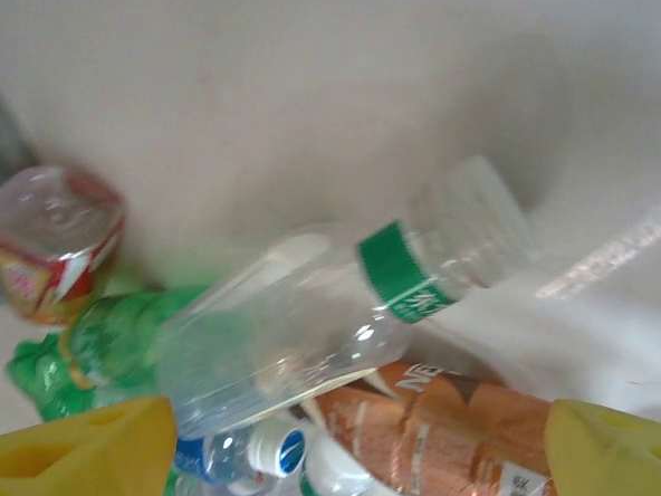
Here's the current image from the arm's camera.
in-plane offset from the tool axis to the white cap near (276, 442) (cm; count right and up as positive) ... [-4.8, -13.2]
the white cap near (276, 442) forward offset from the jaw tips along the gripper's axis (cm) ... 10.8
